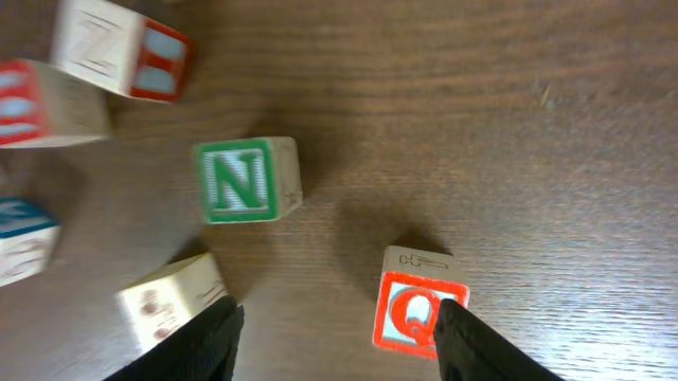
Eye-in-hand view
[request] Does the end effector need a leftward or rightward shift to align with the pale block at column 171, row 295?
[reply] left
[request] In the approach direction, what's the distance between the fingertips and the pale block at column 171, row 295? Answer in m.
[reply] 0.035 metres
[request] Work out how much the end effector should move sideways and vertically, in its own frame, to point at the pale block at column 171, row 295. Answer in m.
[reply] left by 0.066 metres, then down by 0.025 metres
